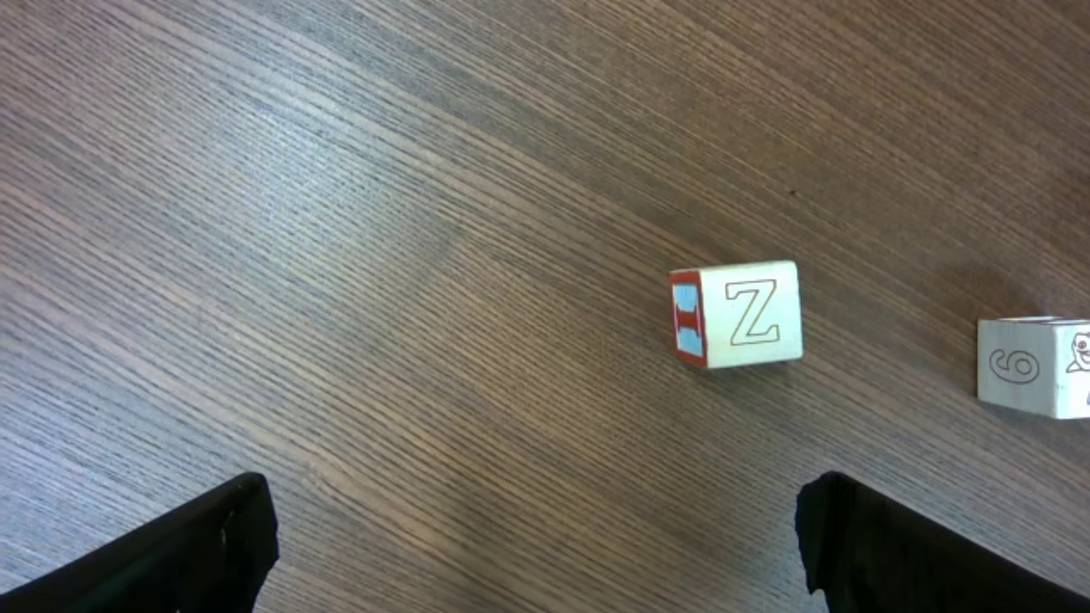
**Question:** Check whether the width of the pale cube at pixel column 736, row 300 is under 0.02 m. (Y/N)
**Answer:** N

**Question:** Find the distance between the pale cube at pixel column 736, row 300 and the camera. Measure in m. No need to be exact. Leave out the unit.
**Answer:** 0.16

